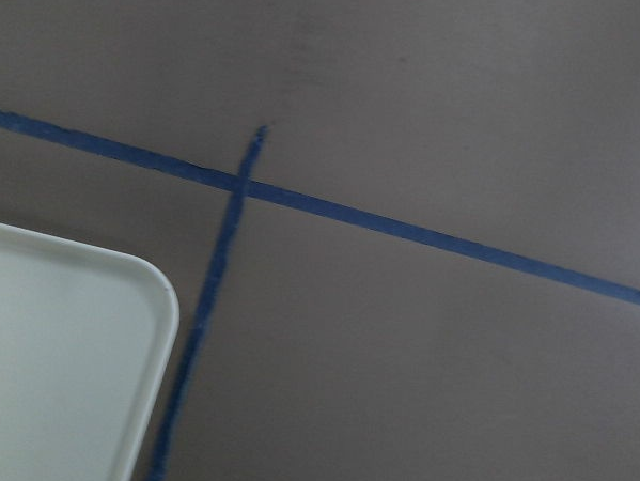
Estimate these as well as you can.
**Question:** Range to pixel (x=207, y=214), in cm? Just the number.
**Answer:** 28.9

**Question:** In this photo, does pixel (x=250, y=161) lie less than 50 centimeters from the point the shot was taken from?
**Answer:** Yes

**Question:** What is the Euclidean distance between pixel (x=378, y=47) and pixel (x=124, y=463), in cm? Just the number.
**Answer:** 28.8

